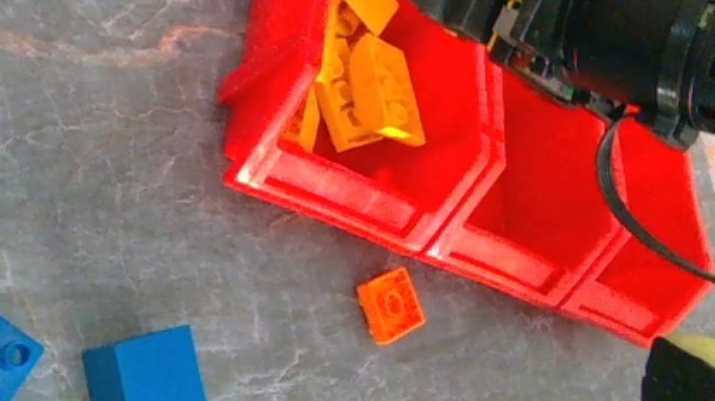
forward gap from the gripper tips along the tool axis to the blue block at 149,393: 10.6 cm
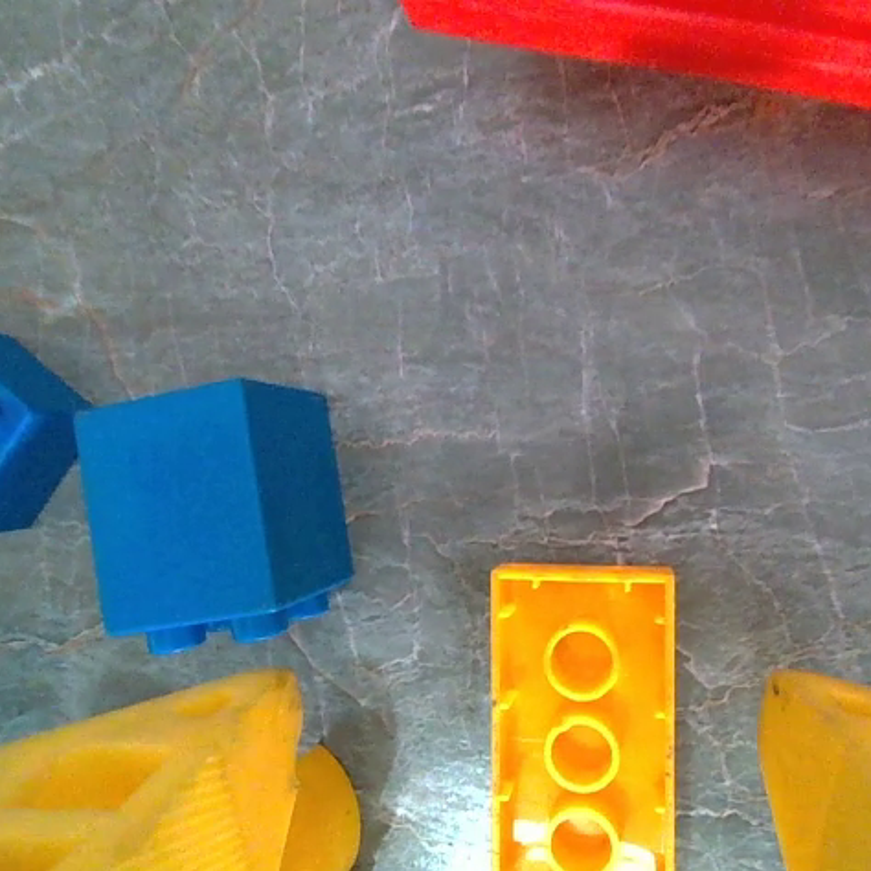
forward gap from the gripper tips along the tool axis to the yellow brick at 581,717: 2.1 cm
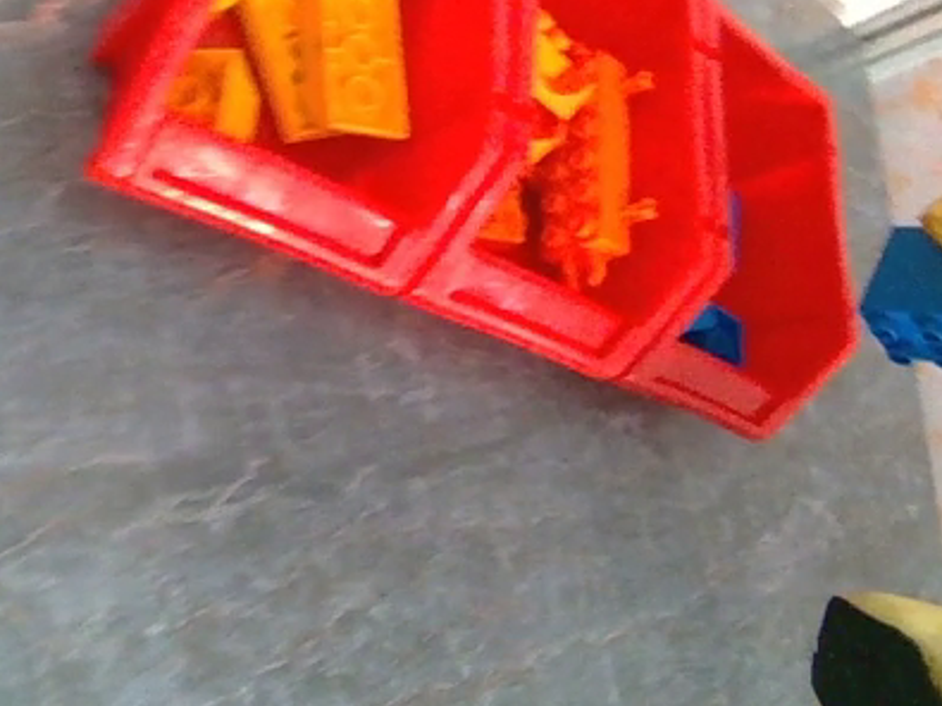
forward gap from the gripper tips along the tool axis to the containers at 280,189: 21.3 cm
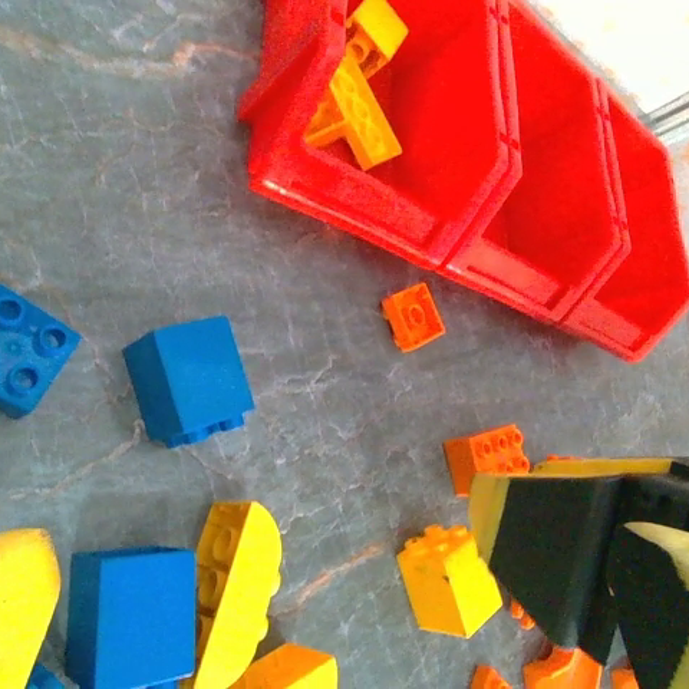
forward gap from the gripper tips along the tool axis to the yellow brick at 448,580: 12.1 cm
